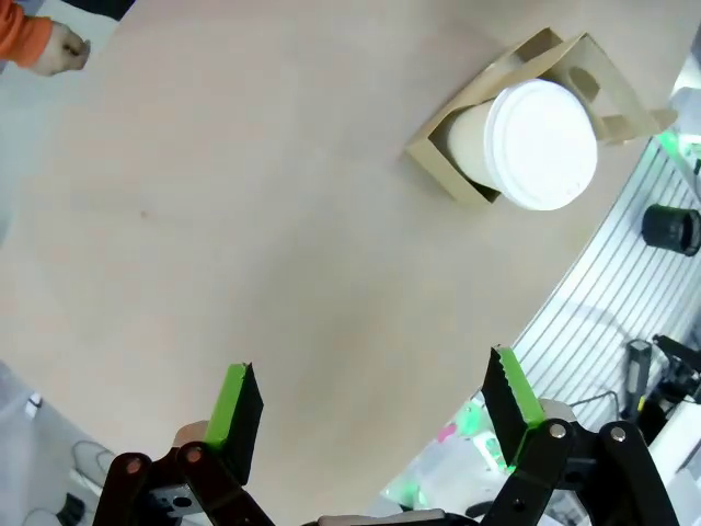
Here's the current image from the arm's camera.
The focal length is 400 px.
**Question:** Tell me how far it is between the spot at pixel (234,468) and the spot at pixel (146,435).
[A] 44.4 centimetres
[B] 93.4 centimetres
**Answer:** [A] 44.4 centimetres

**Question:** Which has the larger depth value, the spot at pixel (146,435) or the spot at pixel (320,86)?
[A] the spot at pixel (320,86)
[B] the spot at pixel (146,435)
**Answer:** [B] the spot at pixel (146,435)

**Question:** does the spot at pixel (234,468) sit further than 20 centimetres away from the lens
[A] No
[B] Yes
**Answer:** [A] No

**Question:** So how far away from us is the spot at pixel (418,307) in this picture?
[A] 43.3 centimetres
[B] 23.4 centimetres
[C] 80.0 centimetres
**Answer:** [A] 43.3 centimetres

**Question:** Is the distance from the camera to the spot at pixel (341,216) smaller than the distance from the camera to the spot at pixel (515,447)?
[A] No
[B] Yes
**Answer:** [A] No

